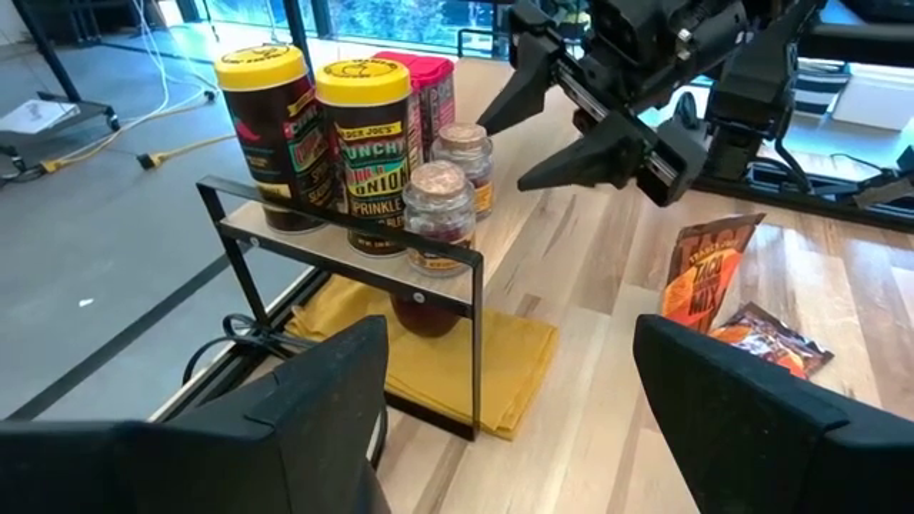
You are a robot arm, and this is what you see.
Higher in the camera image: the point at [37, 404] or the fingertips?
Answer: the fingertips
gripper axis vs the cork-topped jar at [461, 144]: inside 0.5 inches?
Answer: no
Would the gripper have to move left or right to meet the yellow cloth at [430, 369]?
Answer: left
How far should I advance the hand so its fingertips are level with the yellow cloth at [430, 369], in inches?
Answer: 9.6 inches
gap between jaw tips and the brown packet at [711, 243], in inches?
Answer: 13.3 inches
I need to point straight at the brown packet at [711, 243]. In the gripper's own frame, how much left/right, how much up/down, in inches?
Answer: right: 7.8 inches and down: 2.4 inches
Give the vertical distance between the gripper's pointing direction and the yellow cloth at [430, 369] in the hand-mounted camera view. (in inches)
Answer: down: 6.5 inches
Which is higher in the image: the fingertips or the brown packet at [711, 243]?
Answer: the brown packet at [711, 243]
